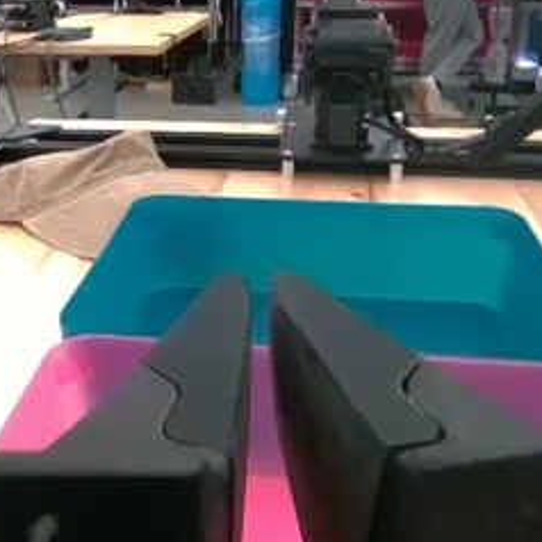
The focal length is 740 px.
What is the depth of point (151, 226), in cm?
53.0
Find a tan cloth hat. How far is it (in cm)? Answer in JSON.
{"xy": [62, 194], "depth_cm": 65.5}
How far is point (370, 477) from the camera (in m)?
0.063
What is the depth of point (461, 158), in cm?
76.1
